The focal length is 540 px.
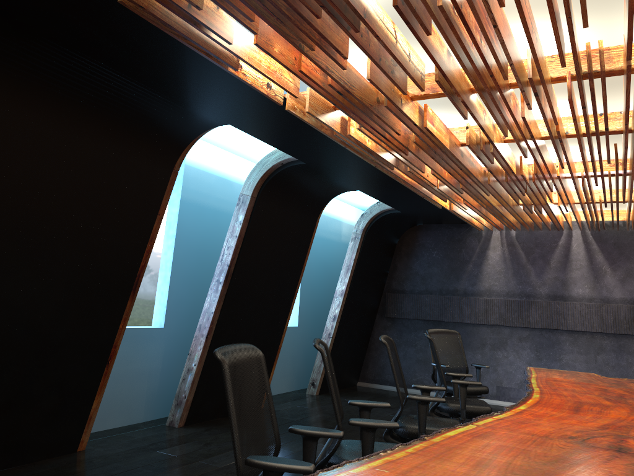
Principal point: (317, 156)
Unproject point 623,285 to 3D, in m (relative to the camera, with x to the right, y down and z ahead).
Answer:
(4.92, 2.07, 8.72)

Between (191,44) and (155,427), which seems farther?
(155,427)

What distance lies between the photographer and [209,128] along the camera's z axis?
5228 millimetres

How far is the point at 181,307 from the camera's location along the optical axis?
7.00 metres

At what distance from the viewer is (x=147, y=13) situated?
3005mm

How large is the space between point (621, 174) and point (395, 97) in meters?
3.66

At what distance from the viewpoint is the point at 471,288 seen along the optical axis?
9.81 m

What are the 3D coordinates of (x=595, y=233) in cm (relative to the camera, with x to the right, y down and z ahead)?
(467, 129, 909)

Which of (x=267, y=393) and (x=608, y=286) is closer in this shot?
(x=267, y=393)

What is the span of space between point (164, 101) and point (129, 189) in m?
0.92

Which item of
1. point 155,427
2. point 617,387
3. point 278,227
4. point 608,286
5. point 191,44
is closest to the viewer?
point 191,44

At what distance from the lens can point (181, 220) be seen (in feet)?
23.4

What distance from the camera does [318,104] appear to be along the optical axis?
444 cm

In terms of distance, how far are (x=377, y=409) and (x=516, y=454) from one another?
5.89m

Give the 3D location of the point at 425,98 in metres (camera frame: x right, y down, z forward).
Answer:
(0.87, -0.46, 4.35)

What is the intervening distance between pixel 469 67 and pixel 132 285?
369cm

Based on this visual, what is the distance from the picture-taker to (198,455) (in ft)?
16.9

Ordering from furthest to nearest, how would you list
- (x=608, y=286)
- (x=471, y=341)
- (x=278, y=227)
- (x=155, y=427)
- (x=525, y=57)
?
(x=471, y=341) > (x=608, y=286) > (x=278, y=227) > (x=155, y=427) > (x=525, y=57)

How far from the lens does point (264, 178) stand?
6.56 m

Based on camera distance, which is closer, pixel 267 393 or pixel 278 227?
pixel 267 393

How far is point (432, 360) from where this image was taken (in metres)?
7.11

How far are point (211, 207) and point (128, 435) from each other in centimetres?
301

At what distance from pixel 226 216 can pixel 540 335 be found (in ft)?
18.4
